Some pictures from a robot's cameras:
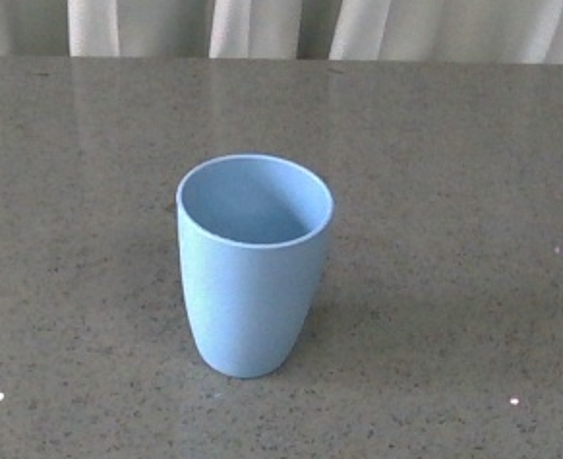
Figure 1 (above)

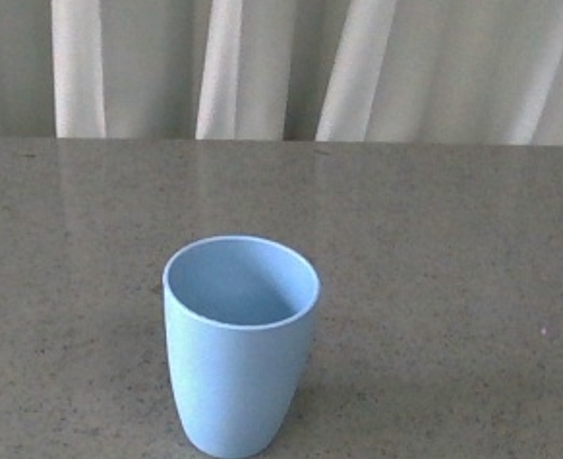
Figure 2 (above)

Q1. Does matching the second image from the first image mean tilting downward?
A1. No

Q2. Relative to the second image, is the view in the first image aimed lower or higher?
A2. Lower

